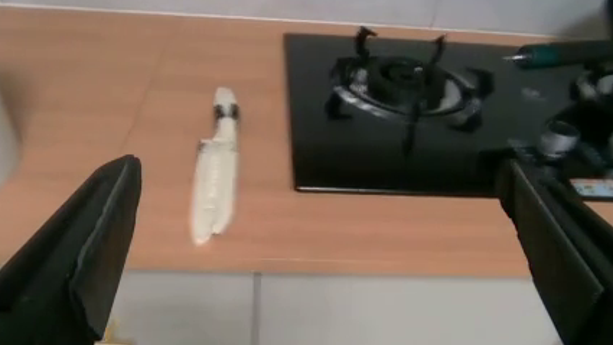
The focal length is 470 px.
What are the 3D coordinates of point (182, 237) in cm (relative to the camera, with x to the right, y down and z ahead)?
(-11.6, 6.0, 43.4)

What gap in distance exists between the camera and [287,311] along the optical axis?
50.4 centimetres

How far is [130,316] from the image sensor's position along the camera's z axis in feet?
1.598

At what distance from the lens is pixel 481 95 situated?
0.631m

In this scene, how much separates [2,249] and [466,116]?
52.5 centimetres

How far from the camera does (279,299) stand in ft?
1.598

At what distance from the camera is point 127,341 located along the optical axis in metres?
0.519

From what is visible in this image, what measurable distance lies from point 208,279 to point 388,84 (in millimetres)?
329

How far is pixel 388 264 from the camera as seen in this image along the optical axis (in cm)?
44.5

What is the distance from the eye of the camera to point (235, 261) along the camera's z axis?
1.410ft

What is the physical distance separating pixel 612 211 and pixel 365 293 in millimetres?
282

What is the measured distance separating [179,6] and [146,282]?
0.552m

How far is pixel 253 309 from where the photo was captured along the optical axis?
49.7cm

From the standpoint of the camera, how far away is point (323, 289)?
1.574ft

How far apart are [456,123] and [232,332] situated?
0.364m

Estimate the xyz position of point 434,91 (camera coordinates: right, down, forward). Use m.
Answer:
(0.166, -0.105, 0.619)

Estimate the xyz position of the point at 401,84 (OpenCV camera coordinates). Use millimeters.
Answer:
(121, -113, 609)

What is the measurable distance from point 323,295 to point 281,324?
0.237ft
